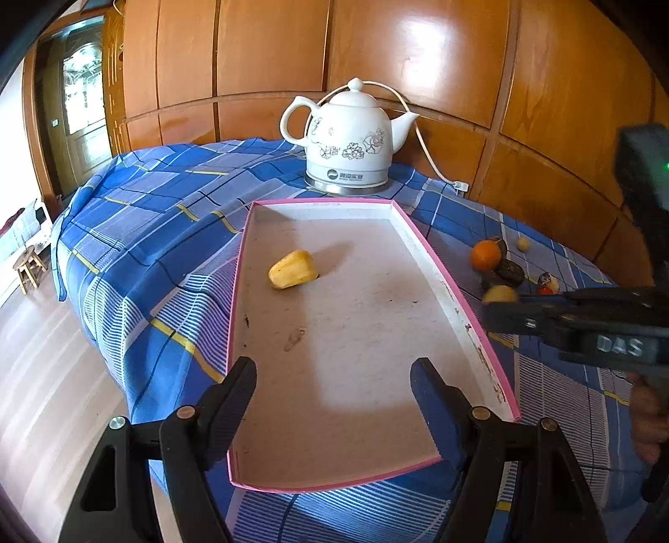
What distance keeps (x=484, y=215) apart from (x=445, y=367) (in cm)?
36.7

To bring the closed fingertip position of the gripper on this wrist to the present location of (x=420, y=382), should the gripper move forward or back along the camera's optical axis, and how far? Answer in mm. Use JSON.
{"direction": "back", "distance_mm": 30}

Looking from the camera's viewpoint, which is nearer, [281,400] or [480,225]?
[281,400]

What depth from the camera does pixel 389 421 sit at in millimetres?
156

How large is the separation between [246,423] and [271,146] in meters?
0.656

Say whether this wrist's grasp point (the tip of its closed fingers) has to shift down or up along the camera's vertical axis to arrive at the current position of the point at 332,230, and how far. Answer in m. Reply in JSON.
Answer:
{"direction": "up", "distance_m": 0.110}

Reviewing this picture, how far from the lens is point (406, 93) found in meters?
0.402

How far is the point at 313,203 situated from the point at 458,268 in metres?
0.198

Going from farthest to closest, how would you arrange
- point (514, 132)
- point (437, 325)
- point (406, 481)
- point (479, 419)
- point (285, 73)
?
1. point (285, 73)
2. point (514, 132)
3. point (437, 325)
4. point (406, 481)
5. point (479, 419)

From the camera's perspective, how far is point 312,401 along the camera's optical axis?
6.42 inches

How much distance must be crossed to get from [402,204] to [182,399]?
15.53 inches

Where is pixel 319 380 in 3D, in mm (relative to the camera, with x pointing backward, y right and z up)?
(-174, -10, -63)

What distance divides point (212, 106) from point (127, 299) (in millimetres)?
741

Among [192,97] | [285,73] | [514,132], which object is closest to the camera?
[514,132]

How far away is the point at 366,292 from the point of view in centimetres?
24.0

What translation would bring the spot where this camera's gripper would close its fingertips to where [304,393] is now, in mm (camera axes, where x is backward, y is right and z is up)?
(-37, -19, -35)

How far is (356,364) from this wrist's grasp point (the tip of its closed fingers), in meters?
0.061

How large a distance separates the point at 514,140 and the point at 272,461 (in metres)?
0.627

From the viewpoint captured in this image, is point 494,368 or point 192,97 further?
point 192,97

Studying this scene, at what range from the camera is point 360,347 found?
19.7 centimetres

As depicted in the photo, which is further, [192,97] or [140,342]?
[192,97]

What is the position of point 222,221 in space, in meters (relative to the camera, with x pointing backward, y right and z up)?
(-0.299, -0.141, 0.089)

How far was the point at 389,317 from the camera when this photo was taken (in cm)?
22.0

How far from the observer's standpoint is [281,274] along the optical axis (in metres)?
0.219

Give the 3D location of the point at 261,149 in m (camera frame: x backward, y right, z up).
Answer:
(-0.576, -0.184, 0.367)

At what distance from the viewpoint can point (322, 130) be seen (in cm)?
34.5

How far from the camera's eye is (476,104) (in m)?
0.352
